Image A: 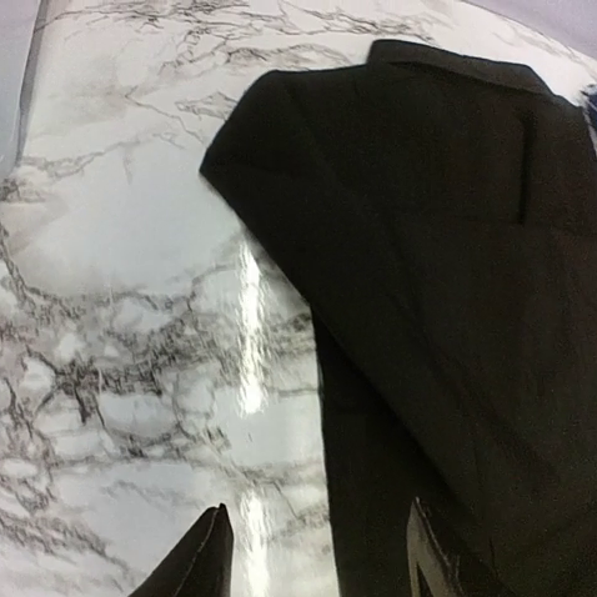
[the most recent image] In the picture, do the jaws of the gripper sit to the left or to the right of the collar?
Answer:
left
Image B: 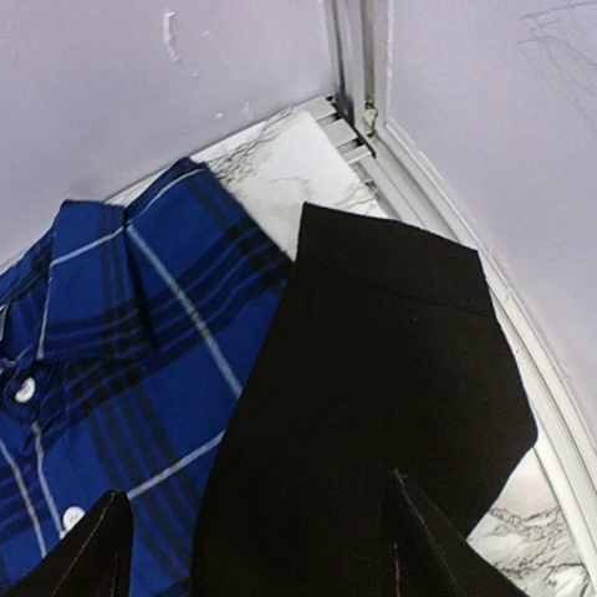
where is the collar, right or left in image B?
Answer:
left
